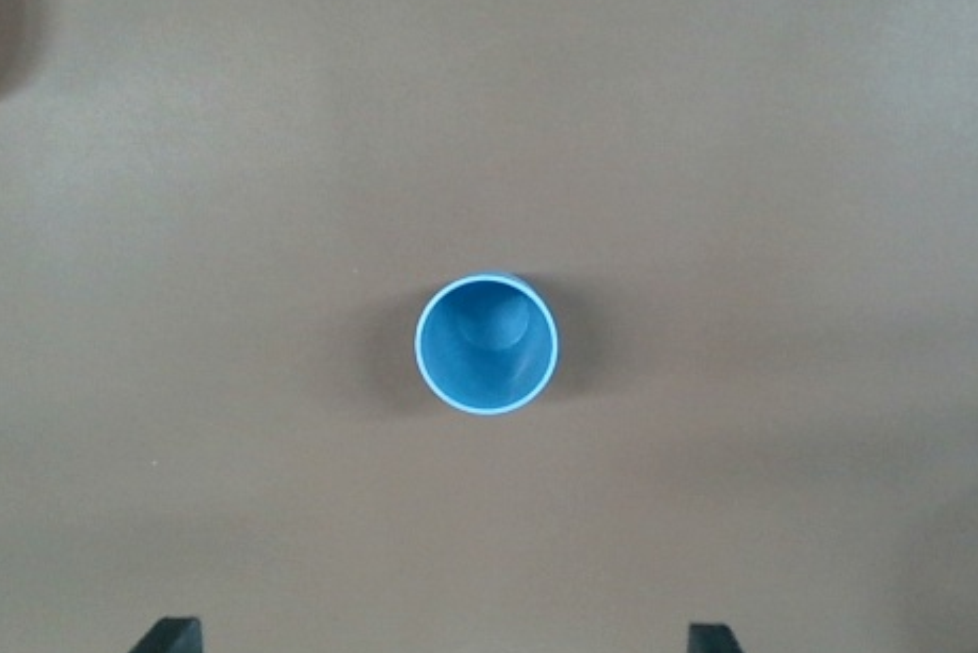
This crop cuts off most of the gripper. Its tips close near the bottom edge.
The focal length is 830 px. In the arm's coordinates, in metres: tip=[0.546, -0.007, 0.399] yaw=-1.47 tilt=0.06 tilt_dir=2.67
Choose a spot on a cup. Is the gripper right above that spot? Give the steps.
Cup: pixel (485, 330)
Where the gripper would land: (504, 335)
Gap right in the image: about -0.012 m
Gap up in the image: about 0.003 m
Image right, in the arm's axes = (cos(yaw), sin(yaw)) = (cos(-1.47), sin(-1.47)) = (0.101, -0.995)
Image up, in the arm's axes = (-sin(yaw), cos(yaw)) = (0.995, 0.101)
Move = gap right * image right + gap up * image up = -0.012 * (0.101, -0.995) + 0.003 * (0.995, 0.101) = (0.002, 0.012) m
New position = tip + move = (0.546, -0.007) + (0.002, 0.012) = (0.548, 0.005) m
Distance to move = sqrt(0.002^2 + 0.012^2) = 0.012 m
Lined up (within 0.02 m)? 0.012 < 0.02, so yes
